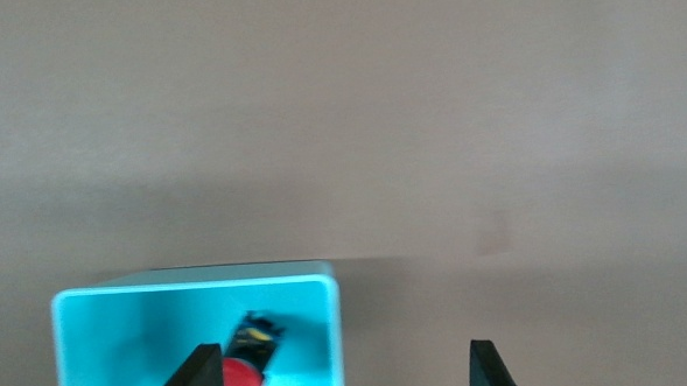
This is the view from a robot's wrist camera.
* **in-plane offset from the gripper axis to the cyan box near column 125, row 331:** left 14 centimetres, then down 4 centimetres
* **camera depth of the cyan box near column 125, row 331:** 27 centimetres
